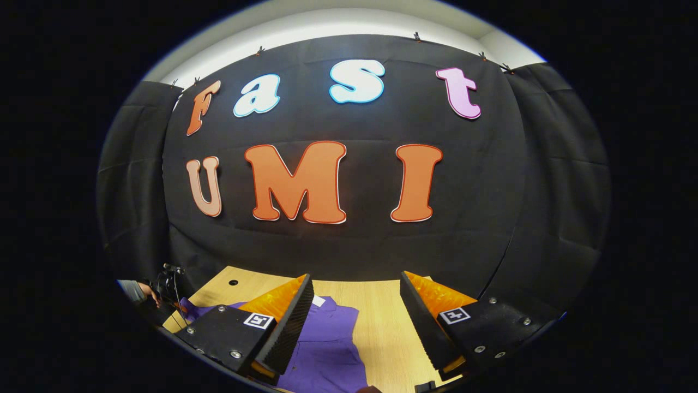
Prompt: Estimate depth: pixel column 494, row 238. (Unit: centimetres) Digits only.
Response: 60.2

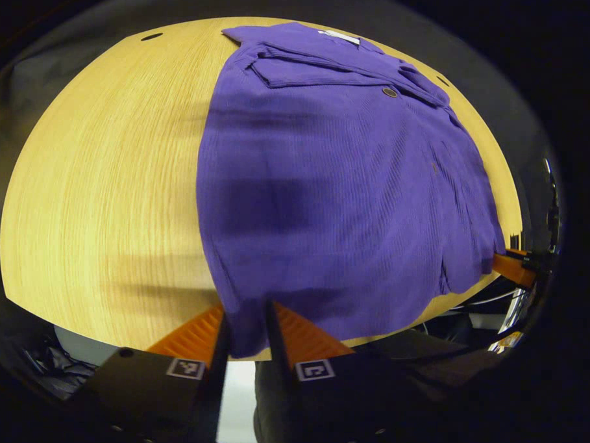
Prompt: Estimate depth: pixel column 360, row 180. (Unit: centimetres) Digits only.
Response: 16.7

